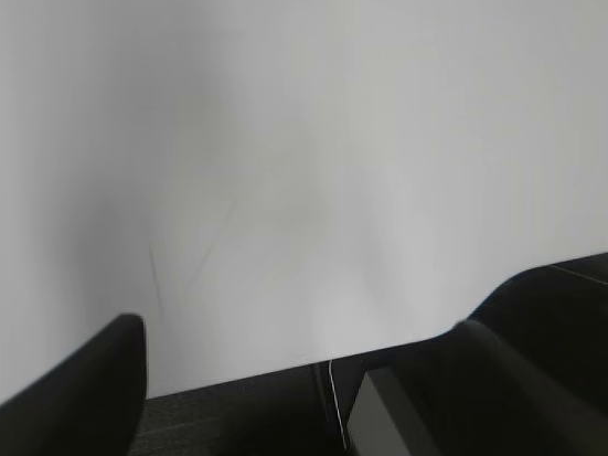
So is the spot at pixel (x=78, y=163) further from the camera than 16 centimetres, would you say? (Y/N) Y
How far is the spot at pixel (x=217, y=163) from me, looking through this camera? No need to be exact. It's roughly 0.26 metres from the lens.
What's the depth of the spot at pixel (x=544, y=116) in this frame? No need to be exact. About 0.27 metres.
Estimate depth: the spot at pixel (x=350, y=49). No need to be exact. Close to 0.27 metres.
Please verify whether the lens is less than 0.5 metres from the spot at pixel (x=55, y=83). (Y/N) Y
